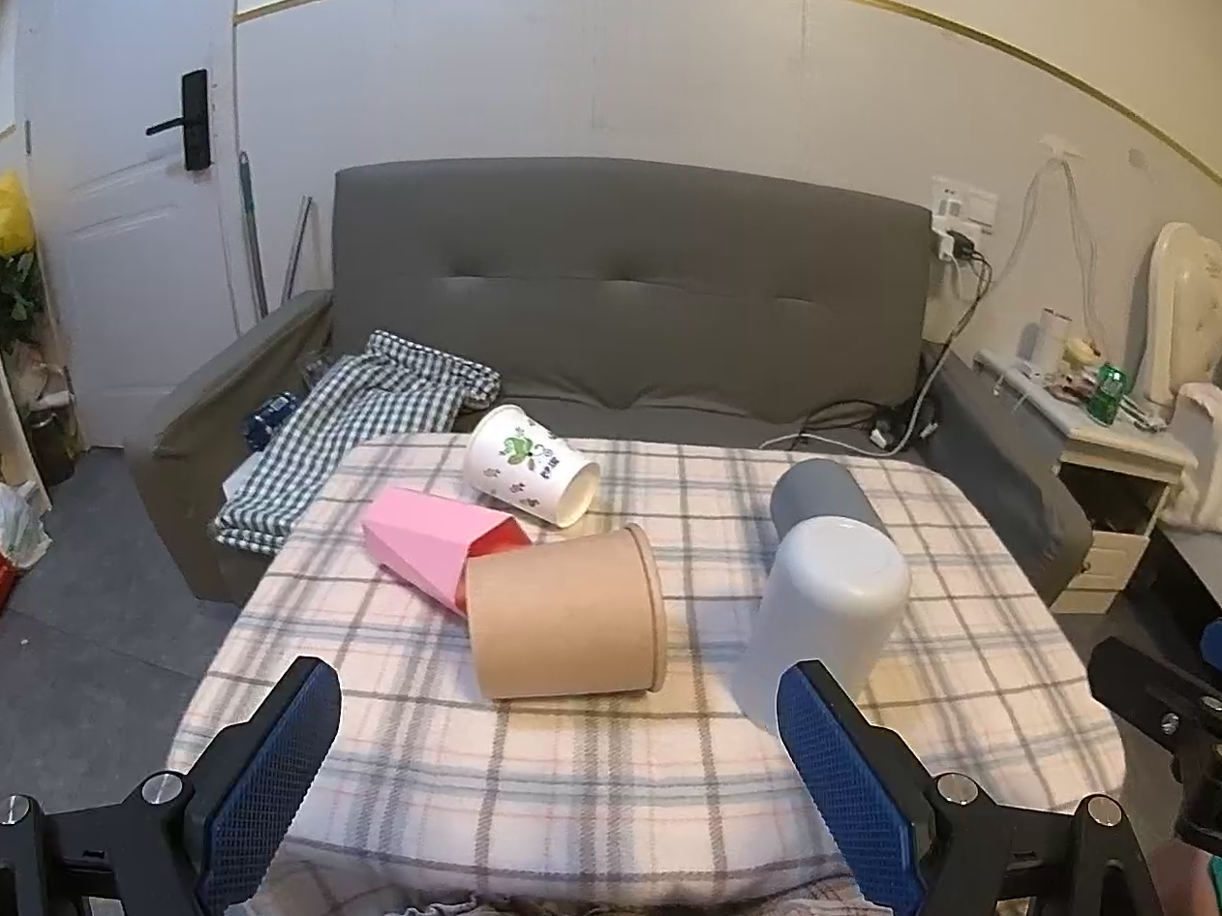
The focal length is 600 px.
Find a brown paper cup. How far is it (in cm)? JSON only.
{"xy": [565, 619], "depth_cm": 26.1}
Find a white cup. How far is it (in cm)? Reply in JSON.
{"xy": [517, 462], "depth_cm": 41.1}
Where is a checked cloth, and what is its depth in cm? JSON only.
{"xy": [398, 387], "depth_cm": 100.2}
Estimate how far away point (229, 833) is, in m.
0.06
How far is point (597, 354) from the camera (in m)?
1.05
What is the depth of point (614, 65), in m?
0.88
